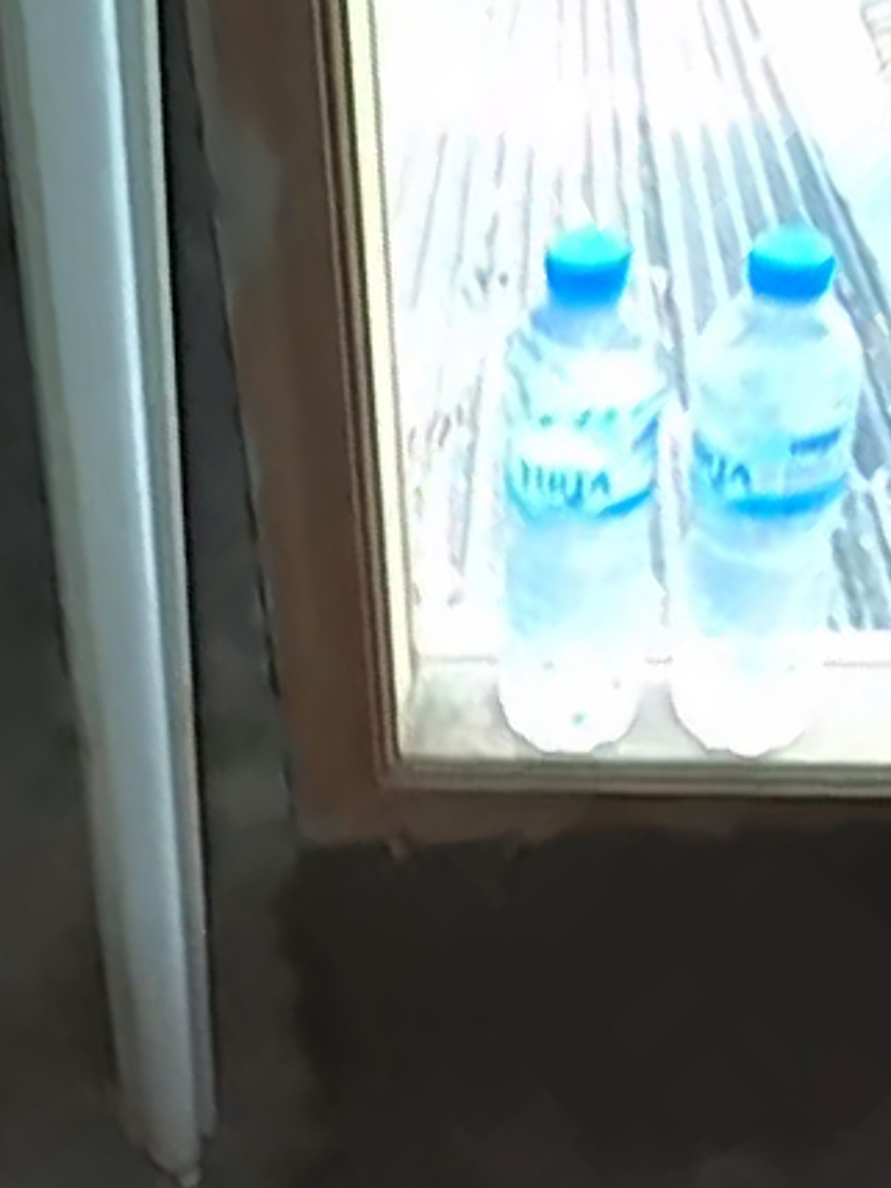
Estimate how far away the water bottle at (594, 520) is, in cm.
66.5
